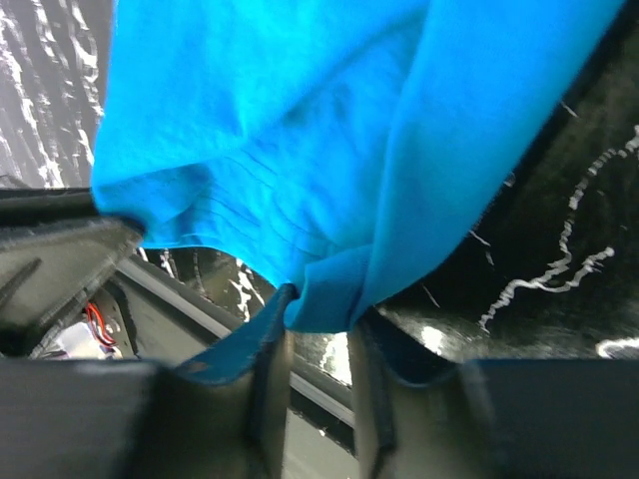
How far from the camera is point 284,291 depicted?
0.135 m

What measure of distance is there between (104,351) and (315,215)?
0.392 m

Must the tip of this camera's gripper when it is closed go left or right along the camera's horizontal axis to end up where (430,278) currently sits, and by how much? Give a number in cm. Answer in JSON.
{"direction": "right", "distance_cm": 3.6}

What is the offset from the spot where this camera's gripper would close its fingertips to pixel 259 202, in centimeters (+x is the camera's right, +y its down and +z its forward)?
(-2.2, -3.5, -0.2)

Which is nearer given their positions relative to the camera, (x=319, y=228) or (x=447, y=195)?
(x=447, y=195)

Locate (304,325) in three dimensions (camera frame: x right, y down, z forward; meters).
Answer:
(-0.006, 0.026, 0.125)

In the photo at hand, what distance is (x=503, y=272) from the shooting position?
109 mm

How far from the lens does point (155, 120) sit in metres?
0.132

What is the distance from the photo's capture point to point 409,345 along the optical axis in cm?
8.8

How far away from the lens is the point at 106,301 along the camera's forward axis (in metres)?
0.348

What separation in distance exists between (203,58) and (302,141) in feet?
0.138

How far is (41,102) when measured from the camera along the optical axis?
0.965 feet

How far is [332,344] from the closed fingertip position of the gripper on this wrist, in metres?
0.033

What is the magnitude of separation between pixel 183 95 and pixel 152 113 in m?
0.013

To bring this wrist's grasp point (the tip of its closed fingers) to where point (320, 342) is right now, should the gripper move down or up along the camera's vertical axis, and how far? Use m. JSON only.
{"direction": "down", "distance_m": 0.025}

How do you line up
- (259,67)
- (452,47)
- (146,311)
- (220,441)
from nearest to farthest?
(220,441) < (452,47) < (259,67) < (146,311)

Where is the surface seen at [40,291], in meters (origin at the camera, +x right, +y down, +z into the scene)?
(-0.108, 0.018, 0.147)

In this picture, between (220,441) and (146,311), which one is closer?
(220,441)

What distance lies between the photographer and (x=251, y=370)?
0.071m

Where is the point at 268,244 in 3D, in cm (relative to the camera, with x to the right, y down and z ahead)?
(-2.2, 0.0, 15.3)

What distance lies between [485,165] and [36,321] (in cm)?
17.4

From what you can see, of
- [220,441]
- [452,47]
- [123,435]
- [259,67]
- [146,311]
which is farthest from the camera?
[146,311]

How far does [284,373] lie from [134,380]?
0.077 m

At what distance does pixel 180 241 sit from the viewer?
16.5 centimetres

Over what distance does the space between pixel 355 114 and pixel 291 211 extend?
42mm

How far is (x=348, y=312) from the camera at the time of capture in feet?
0.405

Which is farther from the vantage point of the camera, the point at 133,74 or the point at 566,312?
the point at 133,74
